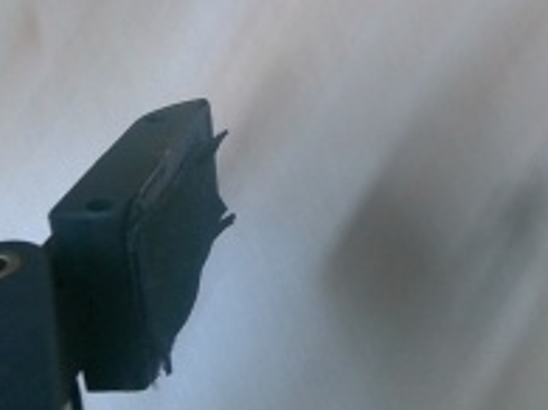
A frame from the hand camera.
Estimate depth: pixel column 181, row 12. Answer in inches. 6.4 in
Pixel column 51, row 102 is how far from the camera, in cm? 16.9 cm
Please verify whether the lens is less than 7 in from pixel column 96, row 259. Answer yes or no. Yes
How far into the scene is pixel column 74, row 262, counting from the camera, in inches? 3.1 in
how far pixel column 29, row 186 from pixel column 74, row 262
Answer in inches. 3.8 in
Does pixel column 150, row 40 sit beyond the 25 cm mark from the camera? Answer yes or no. No
